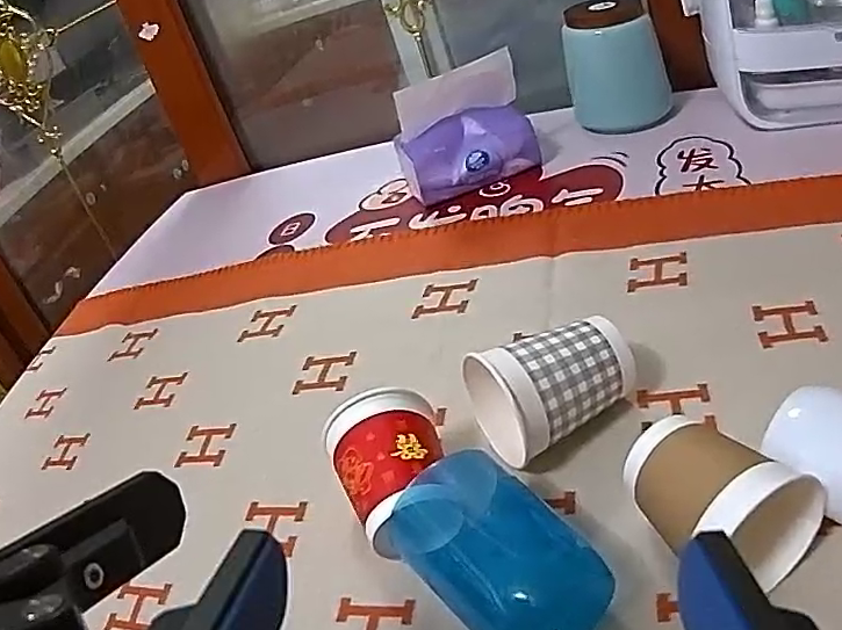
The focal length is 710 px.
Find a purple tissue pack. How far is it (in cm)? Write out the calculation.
Location: (482, 144)
Edge pixels: (405, 172), (532, 125)
Size in the image = sqrt((532 - 405)^2 + (172 - 125)^2) = 135 px
Real size ≈ 13.9 cm
Distance from the camera = focal length * real size / size in the image = 710 * 13.9 / 135 = 73.1 cm
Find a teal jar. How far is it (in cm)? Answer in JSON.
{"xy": [618, 81], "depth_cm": 70.1}
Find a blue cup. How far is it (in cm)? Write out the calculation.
Location: (495, 552)
Edge pixels: (450, 607), (550, 507)
Size in the image = sqrt((550 - 450)^2 + (607 - 507)^2) = 141 px
Real size ≈ 6.7 cm
Distance from the camera = focal length * real size / size in the image = 710 * 6.7 / 141 = 33.7 cm
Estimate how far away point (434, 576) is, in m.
0.326
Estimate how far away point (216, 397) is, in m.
0.556
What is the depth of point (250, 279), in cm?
70.1
